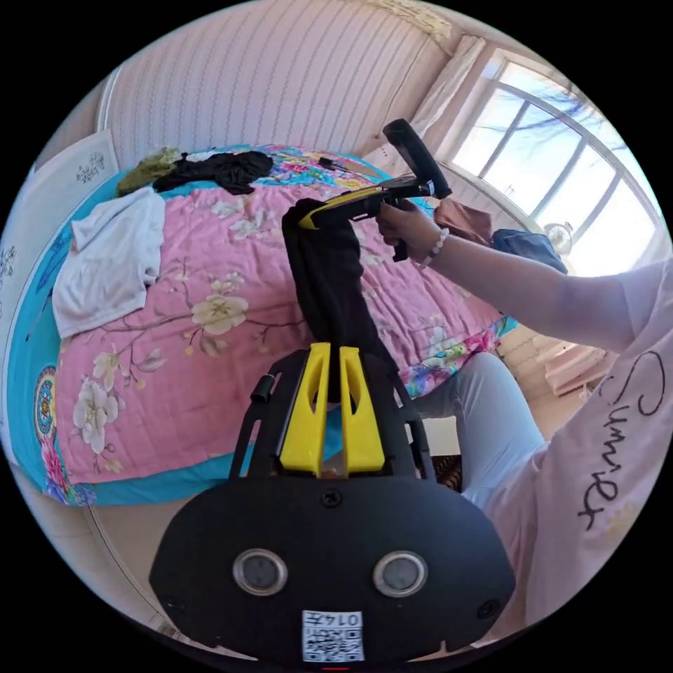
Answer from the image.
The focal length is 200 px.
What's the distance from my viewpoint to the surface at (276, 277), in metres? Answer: 0.398 metres
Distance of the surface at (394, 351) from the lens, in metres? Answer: 0.394 metres
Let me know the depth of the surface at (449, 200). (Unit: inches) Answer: 26.9 inches
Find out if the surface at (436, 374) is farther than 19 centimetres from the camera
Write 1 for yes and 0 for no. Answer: 1
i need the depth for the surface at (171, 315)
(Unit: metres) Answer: 0.278 metres
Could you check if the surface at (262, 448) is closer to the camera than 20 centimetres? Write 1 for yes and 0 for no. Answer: 1
